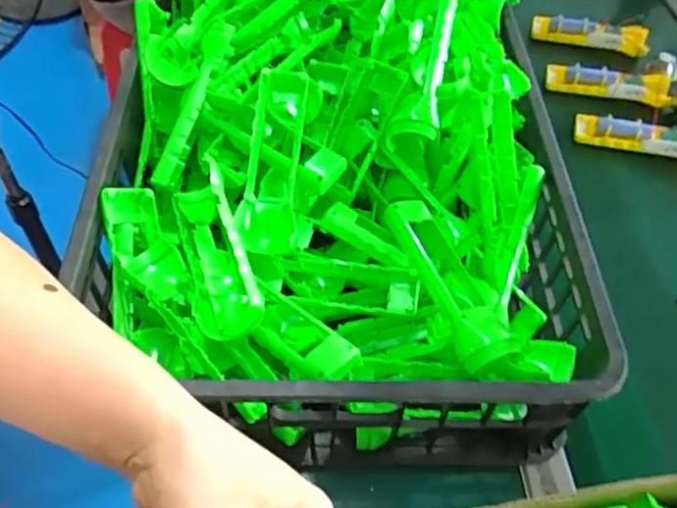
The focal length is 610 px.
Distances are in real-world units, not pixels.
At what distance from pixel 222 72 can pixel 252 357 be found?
0.269 m

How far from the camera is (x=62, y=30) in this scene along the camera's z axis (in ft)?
6.812

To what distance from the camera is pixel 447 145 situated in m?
0.556

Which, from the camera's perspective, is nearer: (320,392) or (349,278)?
(320,392)

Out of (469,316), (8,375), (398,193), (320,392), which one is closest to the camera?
(8,375)

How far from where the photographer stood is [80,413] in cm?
26.9

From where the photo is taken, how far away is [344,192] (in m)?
0.568

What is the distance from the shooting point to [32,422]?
286 mm

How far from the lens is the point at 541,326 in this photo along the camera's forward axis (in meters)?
0.531

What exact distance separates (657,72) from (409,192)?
18.08 inches

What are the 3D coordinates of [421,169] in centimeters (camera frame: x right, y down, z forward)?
(7.9, -8.0, 58.3)

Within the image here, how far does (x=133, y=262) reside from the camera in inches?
19.57

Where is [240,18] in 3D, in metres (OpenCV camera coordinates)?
(-0.101, -0.243, 0.635)

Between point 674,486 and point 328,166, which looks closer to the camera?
point 674,486

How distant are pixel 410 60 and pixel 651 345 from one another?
1.261 ft

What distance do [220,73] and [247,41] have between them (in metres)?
0.073

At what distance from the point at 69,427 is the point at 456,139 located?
39.0cm

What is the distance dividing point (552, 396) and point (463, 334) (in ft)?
0.276

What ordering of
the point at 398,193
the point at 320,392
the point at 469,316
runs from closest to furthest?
the point at 320,392 < the point at 469,316 < the point at 398,193

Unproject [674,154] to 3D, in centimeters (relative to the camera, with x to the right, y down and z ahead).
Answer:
(39.1, -11.6, 71.6)

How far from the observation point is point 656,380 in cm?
62.8

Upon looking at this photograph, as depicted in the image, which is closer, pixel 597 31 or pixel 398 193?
pixel 398 193

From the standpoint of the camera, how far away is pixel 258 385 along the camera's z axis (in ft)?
1.305
